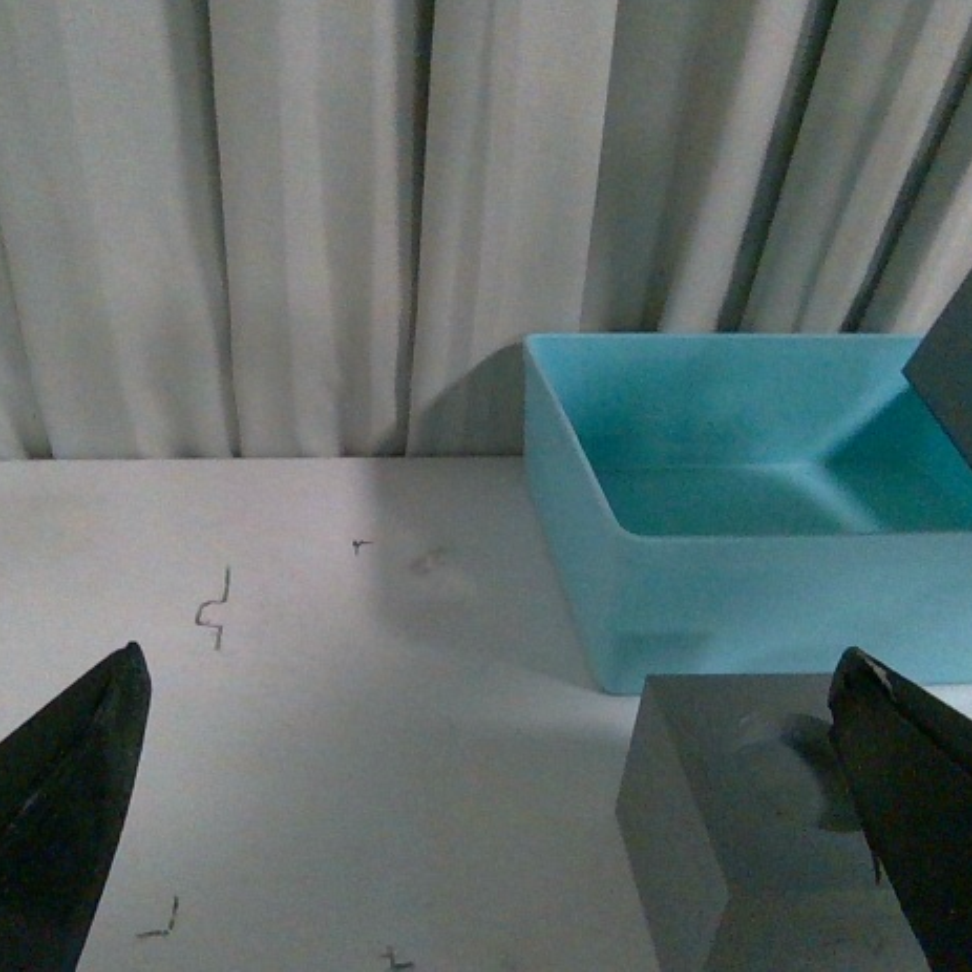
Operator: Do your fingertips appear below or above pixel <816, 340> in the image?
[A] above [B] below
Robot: [B]
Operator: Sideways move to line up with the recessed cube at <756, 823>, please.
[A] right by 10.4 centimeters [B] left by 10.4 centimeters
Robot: [A]
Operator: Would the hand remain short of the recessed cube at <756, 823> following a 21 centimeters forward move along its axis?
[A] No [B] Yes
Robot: [A]
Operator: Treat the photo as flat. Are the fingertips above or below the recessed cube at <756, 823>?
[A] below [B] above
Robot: [B]
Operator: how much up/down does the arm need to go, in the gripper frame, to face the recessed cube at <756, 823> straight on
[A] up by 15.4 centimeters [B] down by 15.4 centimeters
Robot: [B]
